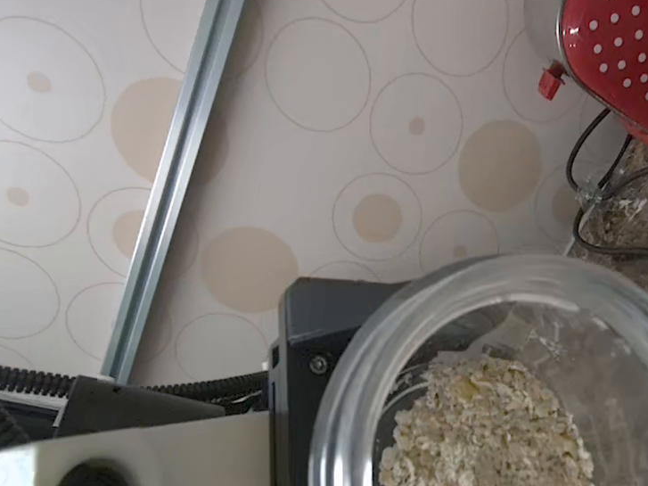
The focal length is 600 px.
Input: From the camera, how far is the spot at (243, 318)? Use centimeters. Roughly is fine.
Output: 77
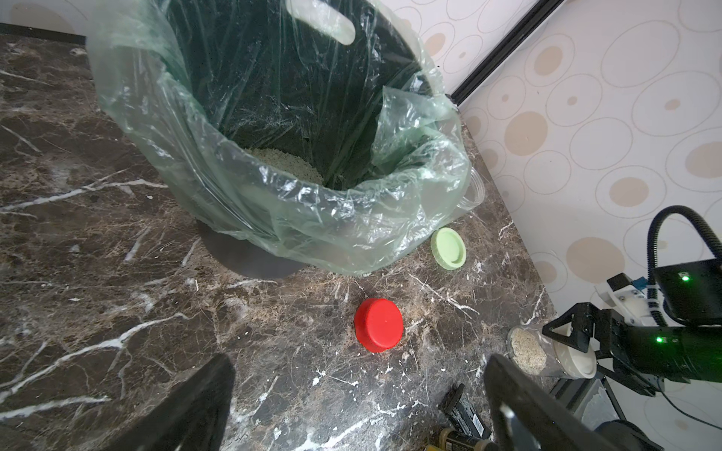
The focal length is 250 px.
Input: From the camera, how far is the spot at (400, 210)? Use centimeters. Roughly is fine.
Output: 16
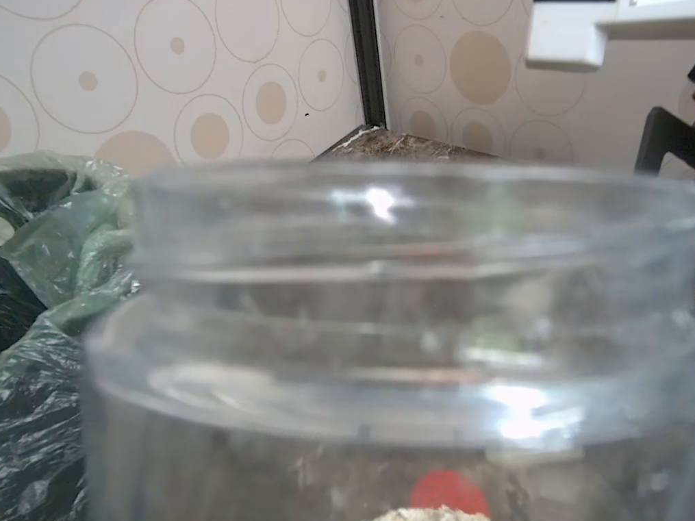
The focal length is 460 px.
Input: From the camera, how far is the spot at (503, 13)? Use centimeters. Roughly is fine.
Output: 64
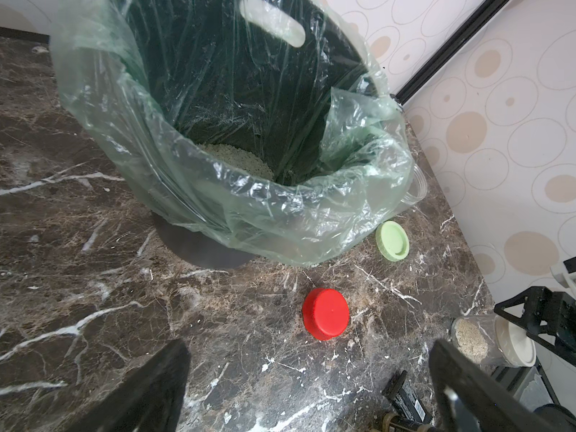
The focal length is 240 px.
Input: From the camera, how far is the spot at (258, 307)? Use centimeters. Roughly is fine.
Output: 35
